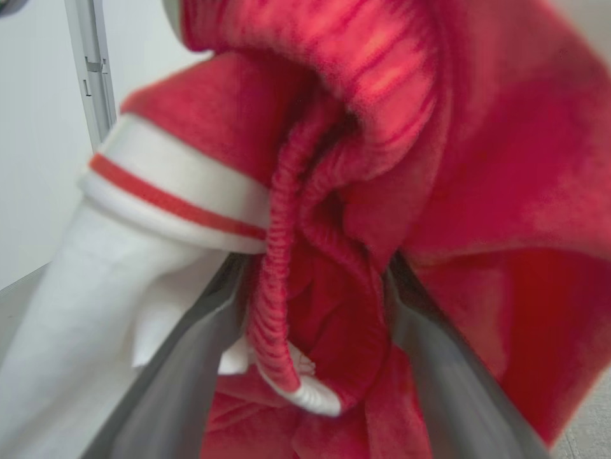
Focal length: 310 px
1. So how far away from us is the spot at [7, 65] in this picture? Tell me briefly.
Close to 521 millimetres.
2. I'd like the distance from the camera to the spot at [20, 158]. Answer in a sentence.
That's 587 millimetres.
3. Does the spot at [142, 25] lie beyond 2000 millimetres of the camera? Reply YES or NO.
NO
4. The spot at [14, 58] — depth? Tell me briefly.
About 528 millimetres.
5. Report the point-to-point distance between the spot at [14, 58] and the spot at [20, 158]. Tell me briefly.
Looks like 182 millimetres.
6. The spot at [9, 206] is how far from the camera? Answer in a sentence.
The camera is 592 millimetres from the spot at [9, 206].
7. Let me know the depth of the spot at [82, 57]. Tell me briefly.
645 millimetres, roughly.
